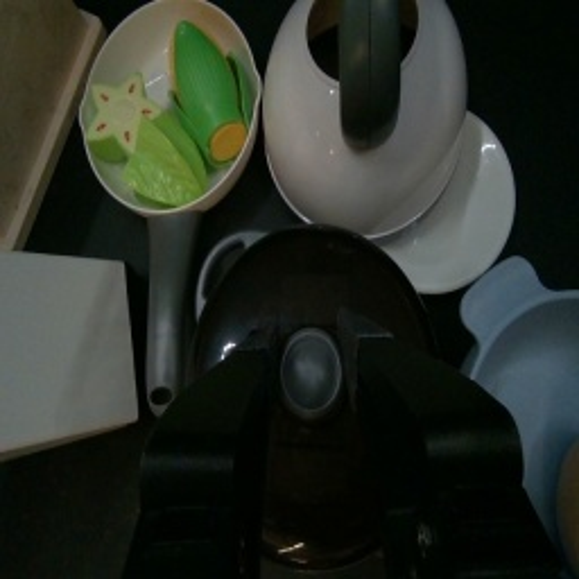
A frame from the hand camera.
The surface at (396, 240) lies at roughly 30 centimetres from the camera.
